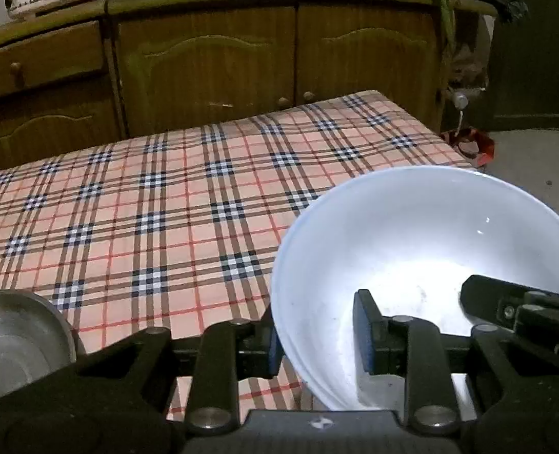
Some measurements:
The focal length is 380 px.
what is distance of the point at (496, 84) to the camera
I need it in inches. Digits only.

60.6

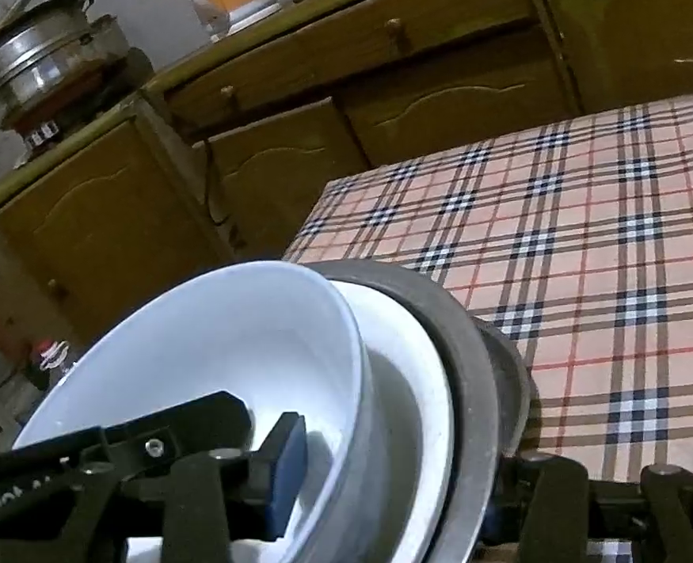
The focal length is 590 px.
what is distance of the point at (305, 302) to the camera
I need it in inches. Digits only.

5.7

